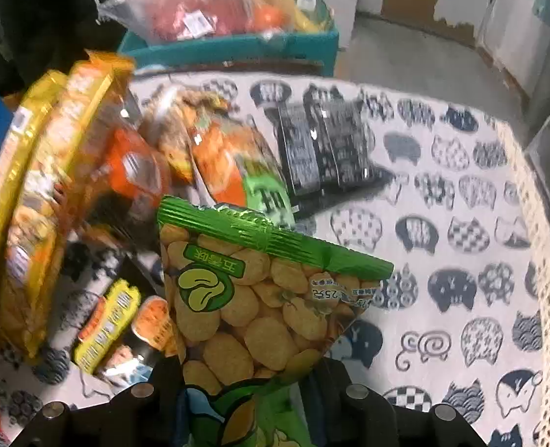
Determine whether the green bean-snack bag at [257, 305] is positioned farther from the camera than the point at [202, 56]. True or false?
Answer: false
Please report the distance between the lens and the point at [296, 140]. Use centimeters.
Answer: That's 23.4 centimeters.
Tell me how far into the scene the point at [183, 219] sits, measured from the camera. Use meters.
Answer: Roughly 0.090 meters.
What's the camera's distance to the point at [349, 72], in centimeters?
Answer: About 94.6 centimeters from the camera.
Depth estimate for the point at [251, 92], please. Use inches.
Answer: It's 10.8 inches away.
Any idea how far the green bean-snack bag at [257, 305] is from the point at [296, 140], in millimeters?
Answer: Somewhere around 176 millimeters.
